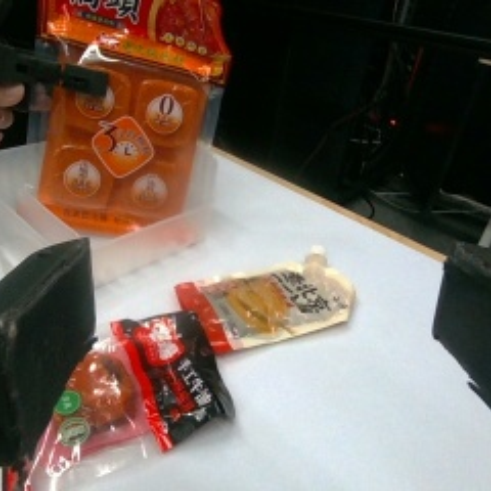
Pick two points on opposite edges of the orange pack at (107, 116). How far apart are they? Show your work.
Physical size ≈ 16.8 cm
Edge pixels: (49, 115), (215, 118)
Apparent size = √((215 − 49)² + (118 − 115)²) = 166 px
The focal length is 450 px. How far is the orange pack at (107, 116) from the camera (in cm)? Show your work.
Depth = focal length × physical size ÷ apparent size = 450 × 16.8 ÷ 166 = 45.5 cm
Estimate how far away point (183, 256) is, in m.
0.468
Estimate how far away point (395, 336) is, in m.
0.393
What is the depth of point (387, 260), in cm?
49.6
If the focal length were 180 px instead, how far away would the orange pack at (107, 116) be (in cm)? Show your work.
Depth = focal length × physical size ÷ apparent size = 180 × 16.8 ÷ 166 = 18.2 cm
